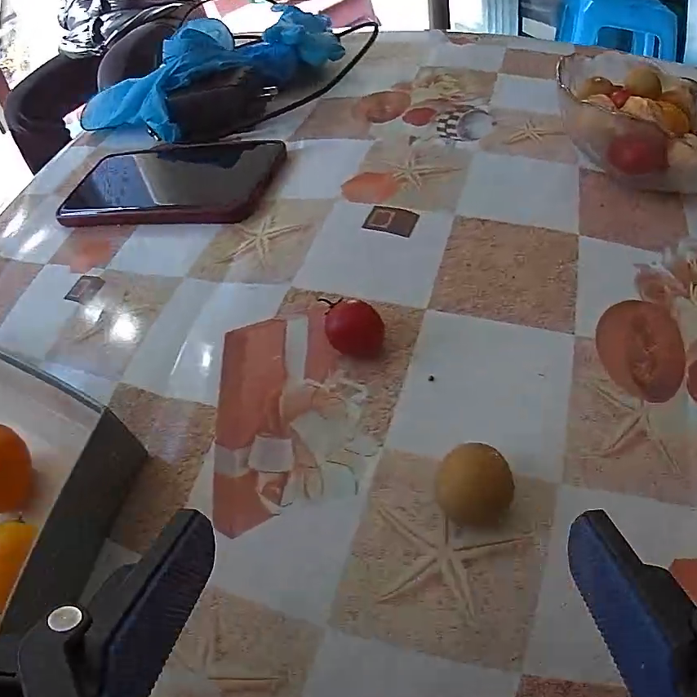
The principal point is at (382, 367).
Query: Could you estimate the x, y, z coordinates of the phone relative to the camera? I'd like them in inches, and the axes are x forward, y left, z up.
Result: (10.8, 4.8, 4.7)
